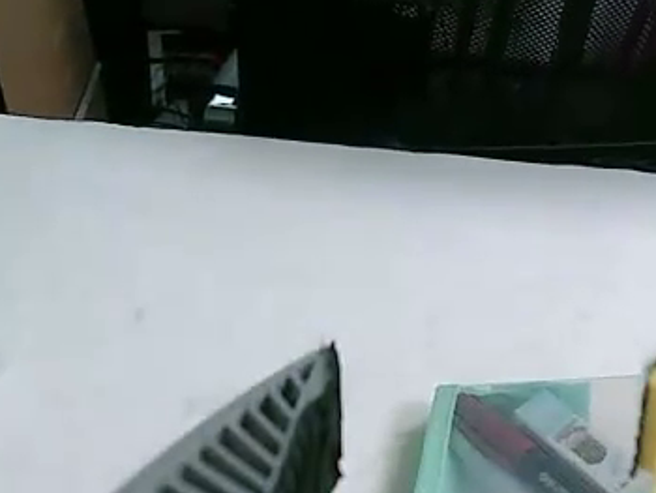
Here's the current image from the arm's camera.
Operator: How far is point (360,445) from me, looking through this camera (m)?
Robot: approximately 0.312 m
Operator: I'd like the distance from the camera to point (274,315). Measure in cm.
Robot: approximately 35.3 cm
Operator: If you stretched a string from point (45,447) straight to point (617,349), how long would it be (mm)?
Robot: approximately 230 mm
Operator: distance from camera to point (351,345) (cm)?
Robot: approximately 34.6 cm
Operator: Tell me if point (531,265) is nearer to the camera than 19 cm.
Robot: nope
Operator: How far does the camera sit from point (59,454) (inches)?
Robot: approximately 11.6 in
